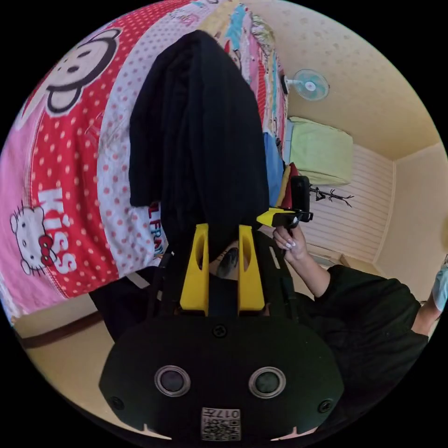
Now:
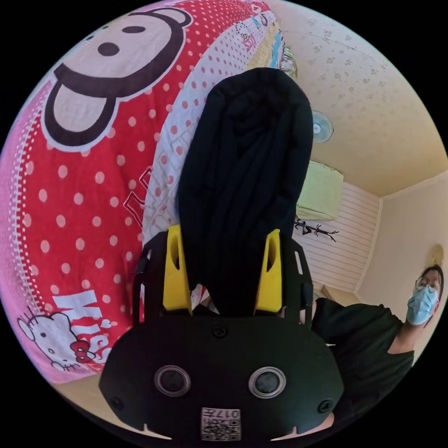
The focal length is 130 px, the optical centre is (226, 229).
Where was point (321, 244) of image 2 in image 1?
[337, 210]
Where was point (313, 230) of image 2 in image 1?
[327, 195]
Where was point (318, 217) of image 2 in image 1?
[332, 181]
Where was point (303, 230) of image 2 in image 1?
[316, 196]
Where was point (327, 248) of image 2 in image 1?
[343, 214]
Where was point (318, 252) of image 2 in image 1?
[334, 219]
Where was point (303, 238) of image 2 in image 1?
[317, 205]
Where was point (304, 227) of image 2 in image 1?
[317, 193]
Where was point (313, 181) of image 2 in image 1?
[321, 144]
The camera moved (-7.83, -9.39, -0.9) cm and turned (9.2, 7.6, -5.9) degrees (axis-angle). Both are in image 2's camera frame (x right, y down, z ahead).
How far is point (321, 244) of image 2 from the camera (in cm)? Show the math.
Same point in image 1: (337, 210)
Lens distortion: too large to triangulate
Depth by eye: about 180.1 cm
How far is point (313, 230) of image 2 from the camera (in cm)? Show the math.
Same point in image 1: (327, 195)
Lens distortion: too large to triangulate
Depth by eye: about 181.8 cm
